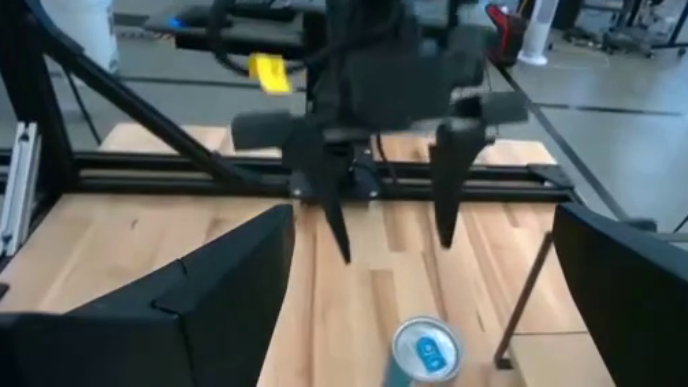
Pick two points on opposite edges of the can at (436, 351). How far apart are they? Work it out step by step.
True span: about 5.1 cm
Endpoints: (391, 351), (462, 351)
Apparent span = 462 - 391 = 71 px
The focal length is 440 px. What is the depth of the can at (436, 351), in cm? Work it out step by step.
Distance from the camera = focal length * true span / apparent span = 440 * 5.1 / 71 = 31.6 cm
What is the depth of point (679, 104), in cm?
331.8
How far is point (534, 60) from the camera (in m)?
3.624
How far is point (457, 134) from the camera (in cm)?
27.8
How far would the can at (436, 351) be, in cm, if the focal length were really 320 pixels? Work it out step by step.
Distance from the camera = focal length * true span / apparent span = 320 * 5.1 / 71 = 23.0 cm
